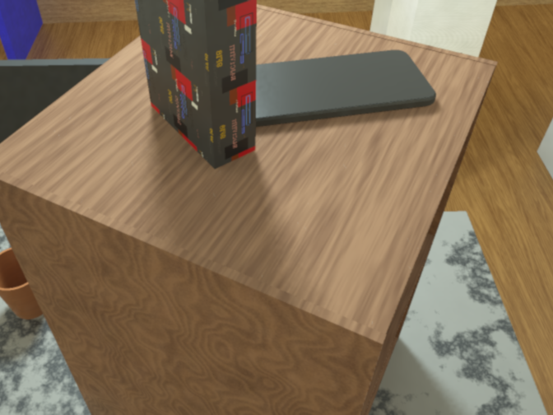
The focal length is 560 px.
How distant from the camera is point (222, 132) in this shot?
37.1cm

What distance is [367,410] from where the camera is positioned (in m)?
0.73

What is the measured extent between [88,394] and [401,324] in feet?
1.37

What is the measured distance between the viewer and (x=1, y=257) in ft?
2.57

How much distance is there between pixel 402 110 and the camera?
1.452 ft

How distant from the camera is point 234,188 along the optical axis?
376 millimetres

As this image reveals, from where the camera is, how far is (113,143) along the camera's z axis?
1.330 ft

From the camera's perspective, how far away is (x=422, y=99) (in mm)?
441

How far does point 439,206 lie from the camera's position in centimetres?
61.7

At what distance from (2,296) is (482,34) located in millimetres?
1651

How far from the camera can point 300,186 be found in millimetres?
380

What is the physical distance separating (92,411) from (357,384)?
440 millimetres

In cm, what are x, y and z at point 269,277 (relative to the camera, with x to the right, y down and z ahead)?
(-0.4, 4.1, 32.6)

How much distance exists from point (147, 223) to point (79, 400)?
19.03 inches

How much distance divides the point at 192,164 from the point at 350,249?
0.13 m

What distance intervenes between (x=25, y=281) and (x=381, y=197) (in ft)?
2.13

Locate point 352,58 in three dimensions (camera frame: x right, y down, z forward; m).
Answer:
(0.064, -0.126, 0.479)

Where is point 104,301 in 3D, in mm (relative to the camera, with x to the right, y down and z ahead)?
(-133, 73, 429)
